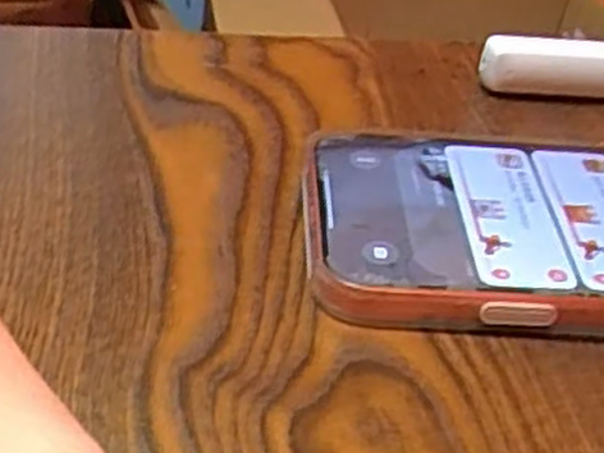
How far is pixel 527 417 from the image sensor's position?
22.8 cm

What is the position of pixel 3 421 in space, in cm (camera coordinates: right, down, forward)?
(-4.9, 3.2, 15.9)

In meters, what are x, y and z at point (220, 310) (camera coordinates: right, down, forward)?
(-0.021, 0.022, 0.249)

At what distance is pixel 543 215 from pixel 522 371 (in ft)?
0.18

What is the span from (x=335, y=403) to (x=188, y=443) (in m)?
0.04

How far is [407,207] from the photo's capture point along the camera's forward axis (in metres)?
0.28

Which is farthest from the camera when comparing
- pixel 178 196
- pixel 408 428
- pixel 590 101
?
pixel 590 101

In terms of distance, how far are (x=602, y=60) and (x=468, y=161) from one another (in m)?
0.09

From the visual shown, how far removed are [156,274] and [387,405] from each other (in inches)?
2.88

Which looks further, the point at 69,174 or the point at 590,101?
the point at 590,101

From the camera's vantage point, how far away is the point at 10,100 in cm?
32.0

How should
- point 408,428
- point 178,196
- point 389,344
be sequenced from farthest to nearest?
point 178,196 > point 389,344 > point 408,428

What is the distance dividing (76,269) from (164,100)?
9.3 centimetres

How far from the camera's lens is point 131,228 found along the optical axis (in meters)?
0.27

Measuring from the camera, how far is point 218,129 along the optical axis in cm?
32.1

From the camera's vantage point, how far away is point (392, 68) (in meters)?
0.36

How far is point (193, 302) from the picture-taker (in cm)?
24.9

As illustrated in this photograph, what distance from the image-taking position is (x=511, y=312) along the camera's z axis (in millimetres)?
248

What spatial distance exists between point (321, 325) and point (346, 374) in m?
0.02

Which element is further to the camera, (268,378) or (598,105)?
(598,105)

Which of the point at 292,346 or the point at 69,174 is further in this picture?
the point at 69,174

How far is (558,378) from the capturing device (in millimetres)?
241

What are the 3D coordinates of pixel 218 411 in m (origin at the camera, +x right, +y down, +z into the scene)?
(-0.019, 0.042, 0.219)
